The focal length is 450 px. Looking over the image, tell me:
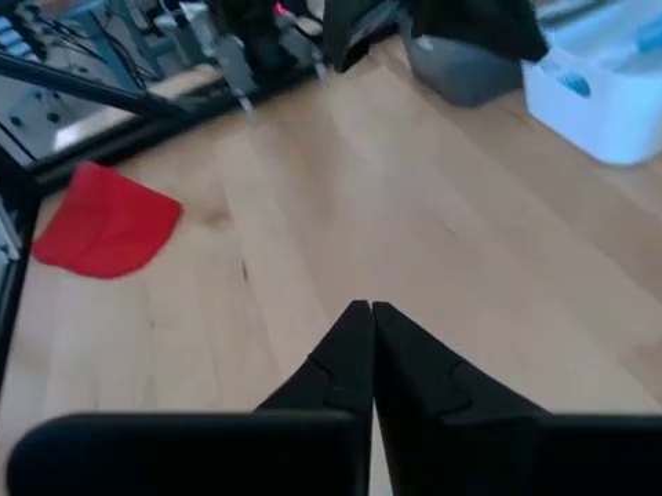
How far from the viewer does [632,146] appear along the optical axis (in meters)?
0.334

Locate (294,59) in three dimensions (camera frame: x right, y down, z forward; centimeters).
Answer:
(-4.8, -24.6, 58.2)

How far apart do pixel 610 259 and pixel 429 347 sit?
276mm

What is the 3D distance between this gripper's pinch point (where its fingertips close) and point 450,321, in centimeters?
20.6

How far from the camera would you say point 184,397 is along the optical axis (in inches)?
12.64

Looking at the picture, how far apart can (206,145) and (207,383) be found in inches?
12.70

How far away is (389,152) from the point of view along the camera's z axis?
17.16 inches

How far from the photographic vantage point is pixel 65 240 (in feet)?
1.589

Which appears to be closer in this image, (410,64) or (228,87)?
(410,64)

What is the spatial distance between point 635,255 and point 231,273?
0.998 ft

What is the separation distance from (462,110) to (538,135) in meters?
0.084

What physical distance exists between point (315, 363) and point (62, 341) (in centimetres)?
40.3

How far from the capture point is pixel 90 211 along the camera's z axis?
0.491 metres

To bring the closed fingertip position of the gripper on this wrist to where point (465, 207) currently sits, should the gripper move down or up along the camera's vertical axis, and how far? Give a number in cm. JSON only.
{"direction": "up", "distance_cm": 5.1}

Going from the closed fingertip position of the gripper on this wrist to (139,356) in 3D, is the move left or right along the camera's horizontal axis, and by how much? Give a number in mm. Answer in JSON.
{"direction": "left", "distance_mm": 164}

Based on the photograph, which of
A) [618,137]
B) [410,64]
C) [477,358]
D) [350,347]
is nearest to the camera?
[350,347]

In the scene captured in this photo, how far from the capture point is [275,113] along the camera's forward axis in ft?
1.801

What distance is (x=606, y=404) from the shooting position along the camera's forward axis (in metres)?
0.242

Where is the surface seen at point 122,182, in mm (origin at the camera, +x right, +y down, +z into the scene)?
(-225, -71, 480)

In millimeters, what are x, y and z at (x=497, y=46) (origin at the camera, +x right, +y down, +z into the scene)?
(103, -125, 274)

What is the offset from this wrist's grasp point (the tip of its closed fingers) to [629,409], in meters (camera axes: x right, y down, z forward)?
(0.149, 0.069, 0.128)

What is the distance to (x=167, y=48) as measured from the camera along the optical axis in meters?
2.660

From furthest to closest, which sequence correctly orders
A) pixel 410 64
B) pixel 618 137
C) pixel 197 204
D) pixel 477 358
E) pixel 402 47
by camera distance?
1. pixel 402 47
2. pixel 410 64
3. pixel 197 204
4. pixel 618 137
5. pixel 477 358

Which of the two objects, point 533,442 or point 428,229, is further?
point 428,229

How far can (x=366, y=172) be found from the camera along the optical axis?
1.397 feet

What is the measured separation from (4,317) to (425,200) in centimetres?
41.6
